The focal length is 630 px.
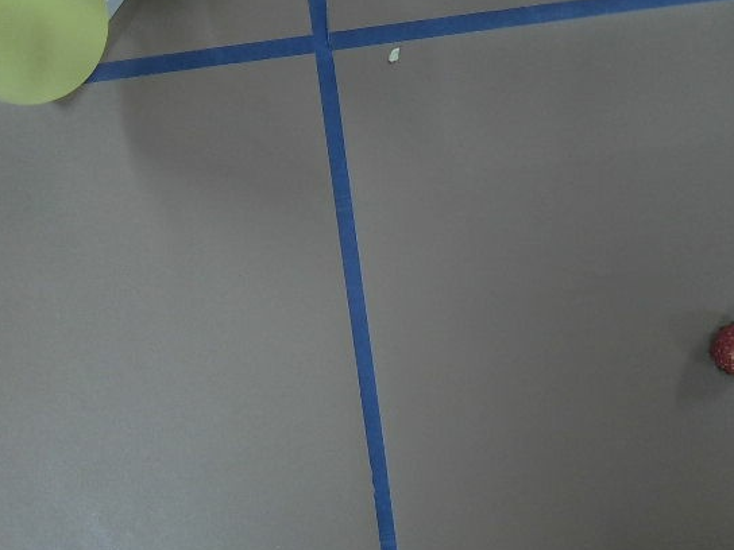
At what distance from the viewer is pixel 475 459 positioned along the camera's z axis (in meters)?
0.382

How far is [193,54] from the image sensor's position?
352 millimetres

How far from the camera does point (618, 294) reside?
1.216ft

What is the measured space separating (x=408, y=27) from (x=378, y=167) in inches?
3.10

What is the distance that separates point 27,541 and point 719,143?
1.569ft

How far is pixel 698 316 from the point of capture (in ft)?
1.223

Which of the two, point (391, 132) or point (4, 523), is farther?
point (4, 523)

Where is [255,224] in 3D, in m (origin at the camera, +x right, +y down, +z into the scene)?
(-0.065, -0.029, 0.363)

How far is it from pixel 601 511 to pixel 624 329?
11.4cm

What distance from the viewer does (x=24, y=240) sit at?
0.362 meters

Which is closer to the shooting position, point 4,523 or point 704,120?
point 704,120

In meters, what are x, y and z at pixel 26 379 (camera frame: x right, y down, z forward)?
(-0.204, 0.063, 0.372)

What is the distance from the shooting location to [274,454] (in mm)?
380

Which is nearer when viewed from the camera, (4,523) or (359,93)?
(359,93)

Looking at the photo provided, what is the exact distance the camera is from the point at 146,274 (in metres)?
0.366

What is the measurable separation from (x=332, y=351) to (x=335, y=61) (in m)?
0.167

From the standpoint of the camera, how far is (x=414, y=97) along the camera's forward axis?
14.02 inches

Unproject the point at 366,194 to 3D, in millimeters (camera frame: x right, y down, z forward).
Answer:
(0, -46, 362)

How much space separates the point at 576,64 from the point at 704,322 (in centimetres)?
16.9

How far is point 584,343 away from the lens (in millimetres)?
374

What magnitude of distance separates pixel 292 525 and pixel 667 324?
257mm
